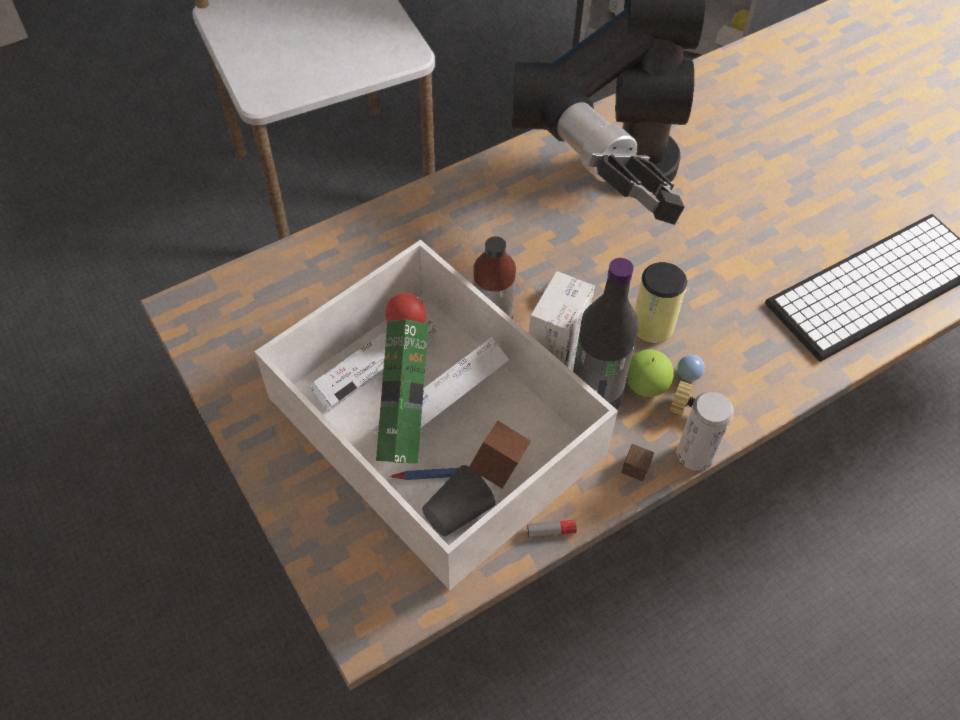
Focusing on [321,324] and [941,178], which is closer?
[321,324]

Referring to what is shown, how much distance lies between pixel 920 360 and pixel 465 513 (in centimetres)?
143.7

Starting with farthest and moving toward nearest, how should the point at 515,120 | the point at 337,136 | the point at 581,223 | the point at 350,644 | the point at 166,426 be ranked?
the point at 337,136
the point at 166,426
the point at 581,223
the point at 515,120
the point at 350,644

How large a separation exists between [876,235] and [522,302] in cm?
60.8

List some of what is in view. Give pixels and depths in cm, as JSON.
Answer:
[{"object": "battery", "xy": [551, 528], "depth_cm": 134.2}, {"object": "bottle", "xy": [608, 336], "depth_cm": 129.7}]

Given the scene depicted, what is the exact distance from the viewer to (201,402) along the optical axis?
4.811 feet

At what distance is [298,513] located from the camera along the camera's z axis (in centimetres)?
136.9

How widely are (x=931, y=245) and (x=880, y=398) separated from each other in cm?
68.6

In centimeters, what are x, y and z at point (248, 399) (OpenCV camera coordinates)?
(-34.0, 5.8, 147.0)

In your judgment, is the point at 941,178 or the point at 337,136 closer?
the point at 941,178

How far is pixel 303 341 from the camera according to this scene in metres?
1.428

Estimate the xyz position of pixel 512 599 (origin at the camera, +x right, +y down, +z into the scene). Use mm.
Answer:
(64, 470, 1968)

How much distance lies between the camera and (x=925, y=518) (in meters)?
2.075

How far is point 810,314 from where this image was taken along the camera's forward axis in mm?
1547

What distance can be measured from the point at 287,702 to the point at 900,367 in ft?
4.971

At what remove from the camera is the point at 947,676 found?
6.211ft

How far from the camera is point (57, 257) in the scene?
2437 millimetres

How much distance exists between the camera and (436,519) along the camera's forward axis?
1.309 meters
